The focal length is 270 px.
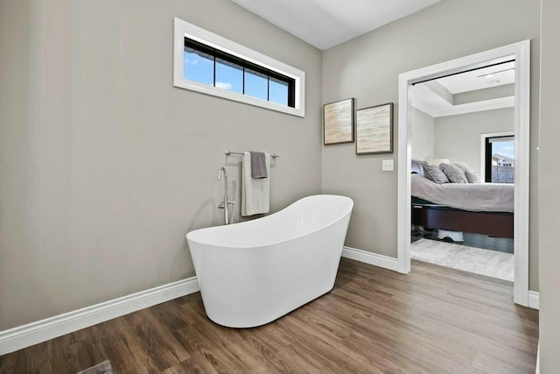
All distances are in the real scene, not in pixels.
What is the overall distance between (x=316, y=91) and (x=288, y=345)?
278 centimetres

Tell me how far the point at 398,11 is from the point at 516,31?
99 cm

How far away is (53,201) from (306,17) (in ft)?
8.64

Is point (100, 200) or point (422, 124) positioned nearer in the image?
point (100, 200)

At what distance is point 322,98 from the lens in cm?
338

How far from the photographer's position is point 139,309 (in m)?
1.89

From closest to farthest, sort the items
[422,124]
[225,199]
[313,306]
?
[313,306], [225,199], [422,124]

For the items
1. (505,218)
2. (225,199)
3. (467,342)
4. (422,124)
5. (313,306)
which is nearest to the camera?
(467,342)

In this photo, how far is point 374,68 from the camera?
9.41 feet

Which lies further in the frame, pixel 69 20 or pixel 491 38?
pixel 491 38

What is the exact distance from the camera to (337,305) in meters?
1.97

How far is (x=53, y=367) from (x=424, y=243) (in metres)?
3.90

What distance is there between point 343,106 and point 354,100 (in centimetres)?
14

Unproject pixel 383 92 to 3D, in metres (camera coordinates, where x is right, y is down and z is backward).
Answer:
(1.08, -0.98, -2.80)

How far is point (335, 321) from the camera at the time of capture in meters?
1.75

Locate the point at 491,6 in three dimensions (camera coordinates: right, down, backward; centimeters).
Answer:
(169, -144, -216)

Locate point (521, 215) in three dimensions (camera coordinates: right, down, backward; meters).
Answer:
(1.77, 0.21, -1.97)

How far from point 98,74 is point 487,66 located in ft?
9.75

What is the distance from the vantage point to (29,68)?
1.50 meters

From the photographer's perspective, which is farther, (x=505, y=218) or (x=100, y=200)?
(x=505, y=218)

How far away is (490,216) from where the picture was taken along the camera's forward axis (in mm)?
3359

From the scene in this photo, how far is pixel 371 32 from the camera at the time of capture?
9.51ft

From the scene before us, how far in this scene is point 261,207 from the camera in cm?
258
